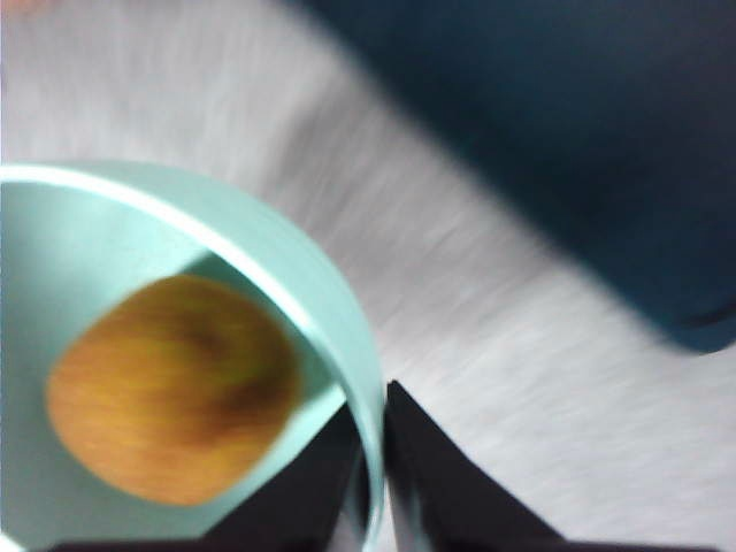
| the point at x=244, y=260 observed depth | 0.075 m |
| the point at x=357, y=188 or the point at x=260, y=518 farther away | the point at x=357, y=188 |
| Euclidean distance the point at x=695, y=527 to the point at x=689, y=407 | 0.065 m |
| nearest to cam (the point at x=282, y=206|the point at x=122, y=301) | the point at x=122, y=301 |
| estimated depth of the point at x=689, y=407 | 0.231 m |
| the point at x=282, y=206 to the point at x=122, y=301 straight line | 0.108 m |
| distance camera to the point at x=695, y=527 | 0.247 m |
